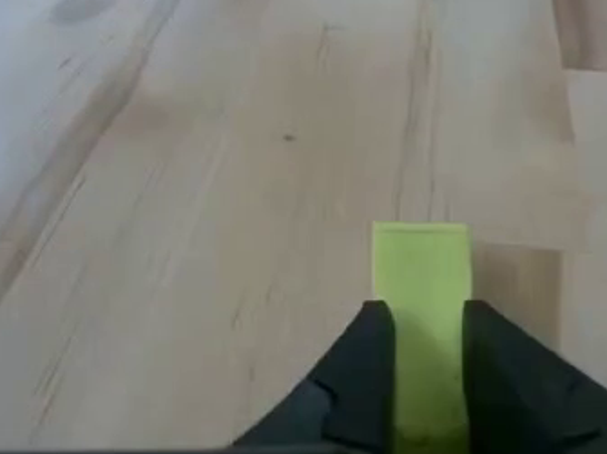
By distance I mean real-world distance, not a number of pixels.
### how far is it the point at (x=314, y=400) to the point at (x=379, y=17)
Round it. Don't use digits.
fourteen centimetres

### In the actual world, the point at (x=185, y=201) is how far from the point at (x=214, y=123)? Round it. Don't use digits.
three centimetres

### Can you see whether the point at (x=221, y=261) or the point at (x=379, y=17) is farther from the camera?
the point at (x=379, y=17)

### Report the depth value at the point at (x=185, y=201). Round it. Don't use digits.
fifteen centimetres

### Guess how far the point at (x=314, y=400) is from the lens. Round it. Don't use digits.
seven centimetres

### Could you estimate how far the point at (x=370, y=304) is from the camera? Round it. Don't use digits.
ten centimetres

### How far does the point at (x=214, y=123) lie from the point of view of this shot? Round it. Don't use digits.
sixteen centimetres

